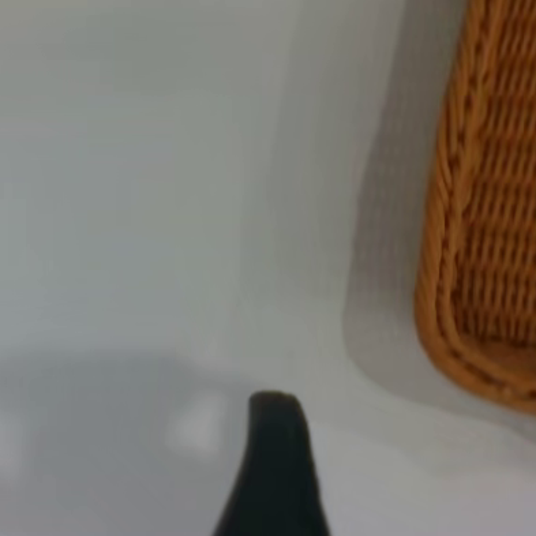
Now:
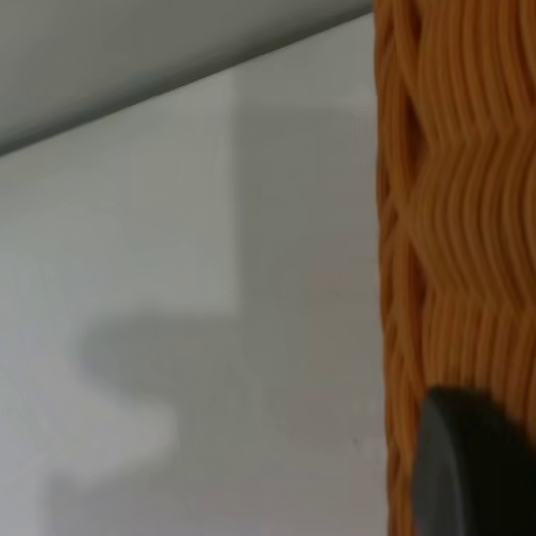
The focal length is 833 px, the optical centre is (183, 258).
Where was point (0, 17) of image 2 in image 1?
out of view
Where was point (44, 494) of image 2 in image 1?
[166, 30]
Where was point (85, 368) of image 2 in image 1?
out of view
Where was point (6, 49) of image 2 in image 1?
out of view
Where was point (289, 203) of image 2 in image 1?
out of view
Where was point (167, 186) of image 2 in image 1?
out of view
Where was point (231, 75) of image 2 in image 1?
out of view
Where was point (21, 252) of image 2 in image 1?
out of view
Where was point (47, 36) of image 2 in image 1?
out of view
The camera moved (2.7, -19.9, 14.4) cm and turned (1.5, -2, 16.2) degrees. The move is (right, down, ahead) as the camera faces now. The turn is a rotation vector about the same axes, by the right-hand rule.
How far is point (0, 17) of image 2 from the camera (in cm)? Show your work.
Same point in image 1: out of view, so can't triangulate
Depth by eye ≈ 29.8 cm
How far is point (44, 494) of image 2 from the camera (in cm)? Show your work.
Same point in image 1: (166, 30)
Lens distortion: small
Corrected for the turn = (166, 30) rotated by (-1.5, 2, -16.2) degrees = (135, 63)
Parallax in y = 63 - 494 = -431 px
Pixels from centre = 63 - 258 = -195 px
Depth = (focal length · move down - pixels from centre · move ahead) / parallax = (833 · (-19.9) - (-195) · 14.4) / (-431) = (-16576.7 - (-2808)) / (-431) = -13768.7 / (-431) = 31.9 cm
